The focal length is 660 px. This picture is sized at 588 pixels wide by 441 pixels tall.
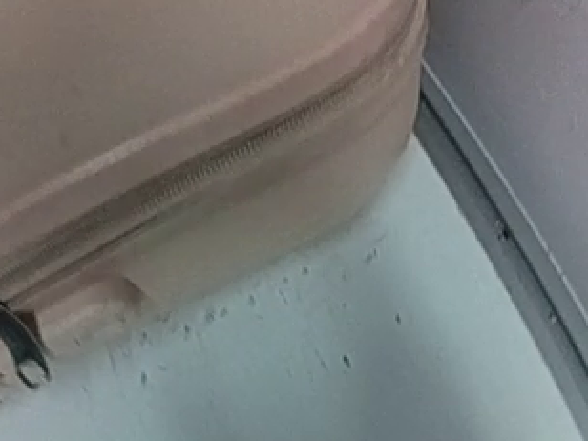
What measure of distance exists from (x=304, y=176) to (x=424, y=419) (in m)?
0.118

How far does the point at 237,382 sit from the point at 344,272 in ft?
0.233

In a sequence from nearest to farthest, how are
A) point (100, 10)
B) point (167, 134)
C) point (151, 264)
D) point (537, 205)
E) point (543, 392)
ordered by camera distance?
1. point (100, 10)
2. point (167, 134)
3. point (151, 264)
4. point (543, 392)
5. point (537, 205)

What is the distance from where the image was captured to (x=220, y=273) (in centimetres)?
25.3

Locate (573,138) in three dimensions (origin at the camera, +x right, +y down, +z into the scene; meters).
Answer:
(0.115, -0.036, 0.255)

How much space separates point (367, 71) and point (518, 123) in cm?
12.0

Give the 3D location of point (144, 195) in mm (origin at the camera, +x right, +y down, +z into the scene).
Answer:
(-45, -8, 195)

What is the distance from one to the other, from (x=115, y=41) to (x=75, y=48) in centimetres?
1.0

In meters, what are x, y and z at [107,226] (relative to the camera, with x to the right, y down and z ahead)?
(-0.057, 0.001, 0.197)

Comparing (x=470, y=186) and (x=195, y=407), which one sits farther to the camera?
(x=470, y=186)

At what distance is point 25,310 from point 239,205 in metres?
0.079

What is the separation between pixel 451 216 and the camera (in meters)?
0.309

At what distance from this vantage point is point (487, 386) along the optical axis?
0.876 ft

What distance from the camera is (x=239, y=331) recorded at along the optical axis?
0.976 ft

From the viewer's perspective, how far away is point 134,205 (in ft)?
0.641

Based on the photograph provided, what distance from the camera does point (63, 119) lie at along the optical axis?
16.5cm

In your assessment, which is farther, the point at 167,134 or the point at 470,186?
the point at 470,186

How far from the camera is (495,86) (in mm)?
302

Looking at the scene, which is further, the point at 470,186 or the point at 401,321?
the point at 470,186

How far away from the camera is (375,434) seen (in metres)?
0.264

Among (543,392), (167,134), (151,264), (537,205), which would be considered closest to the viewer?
(167,134)

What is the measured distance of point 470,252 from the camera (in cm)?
29.9

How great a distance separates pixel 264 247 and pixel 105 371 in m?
0.109
